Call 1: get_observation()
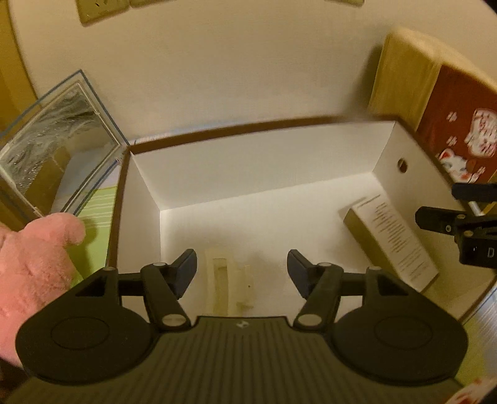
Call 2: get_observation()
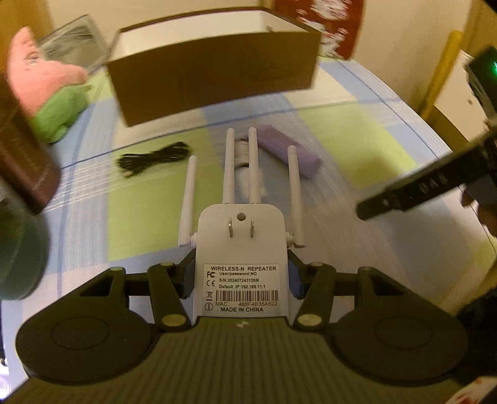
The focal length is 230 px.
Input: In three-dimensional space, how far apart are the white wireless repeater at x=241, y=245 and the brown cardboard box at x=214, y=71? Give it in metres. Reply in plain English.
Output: I'd say 0.277 m.
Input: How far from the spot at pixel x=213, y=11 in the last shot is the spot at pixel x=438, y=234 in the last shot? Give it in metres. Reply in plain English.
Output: About 0.600 m, straight-line.
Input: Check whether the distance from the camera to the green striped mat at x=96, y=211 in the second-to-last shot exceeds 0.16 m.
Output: yes
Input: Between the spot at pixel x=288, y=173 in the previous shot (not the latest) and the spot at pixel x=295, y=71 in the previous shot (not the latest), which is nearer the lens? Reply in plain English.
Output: The spot at pixel x=288, y=173 in the previous shot (not the latest) sits closer.
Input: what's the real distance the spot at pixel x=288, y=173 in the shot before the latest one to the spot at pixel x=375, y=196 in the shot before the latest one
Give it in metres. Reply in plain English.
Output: 0.122 m
